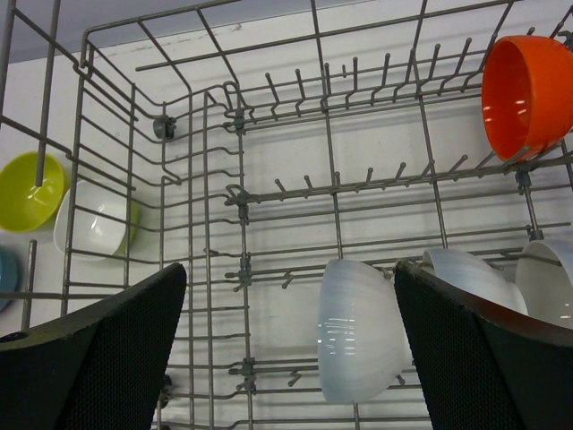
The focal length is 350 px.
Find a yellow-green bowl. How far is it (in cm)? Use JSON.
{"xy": [27, 188], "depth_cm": 49.6}
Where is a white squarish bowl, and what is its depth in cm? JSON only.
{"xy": [94, 228], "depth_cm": 46.8}
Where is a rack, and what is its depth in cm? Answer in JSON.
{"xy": [333, 192], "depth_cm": 40.4}
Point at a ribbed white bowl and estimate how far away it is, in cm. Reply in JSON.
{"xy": [358, 331], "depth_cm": 24.4}
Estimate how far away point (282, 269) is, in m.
0.41
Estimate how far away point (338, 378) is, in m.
0.25
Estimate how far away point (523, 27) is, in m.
0.42
